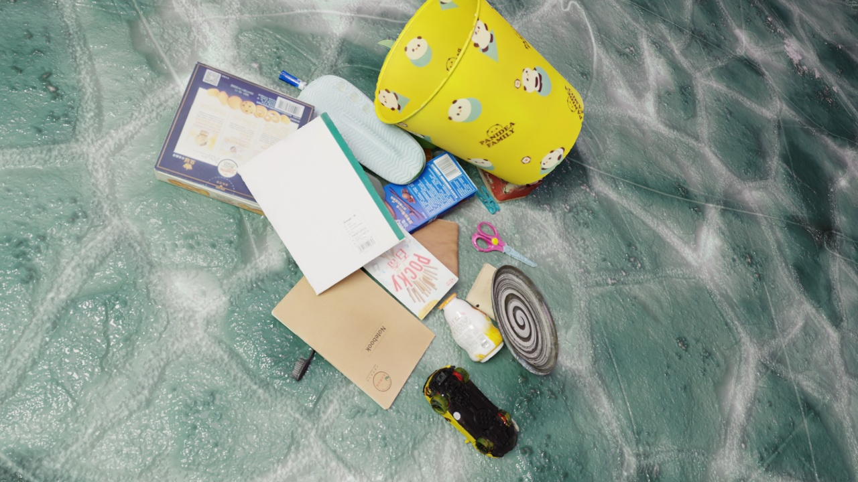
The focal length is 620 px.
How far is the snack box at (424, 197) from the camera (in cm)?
99.1
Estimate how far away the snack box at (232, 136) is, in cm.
89.5
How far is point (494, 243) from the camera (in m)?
1.05
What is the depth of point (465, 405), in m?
0.86
